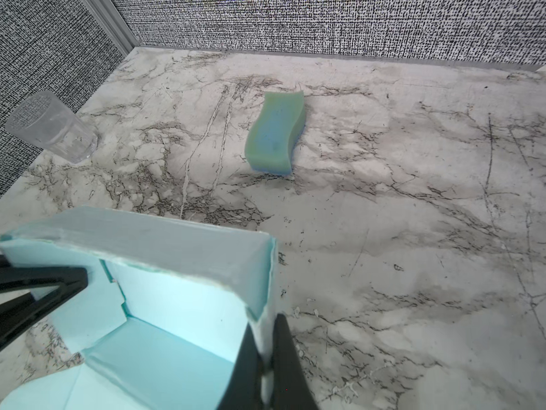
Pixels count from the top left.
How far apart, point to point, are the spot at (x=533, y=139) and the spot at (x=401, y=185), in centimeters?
14 cm.
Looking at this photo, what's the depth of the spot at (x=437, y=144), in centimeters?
27 cm.
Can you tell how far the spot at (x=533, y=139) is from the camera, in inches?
10 in.
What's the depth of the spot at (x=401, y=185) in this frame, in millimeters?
261 mm.
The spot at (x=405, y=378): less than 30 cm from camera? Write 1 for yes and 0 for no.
1
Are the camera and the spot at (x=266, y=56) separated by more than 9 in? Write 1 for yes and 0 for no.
1
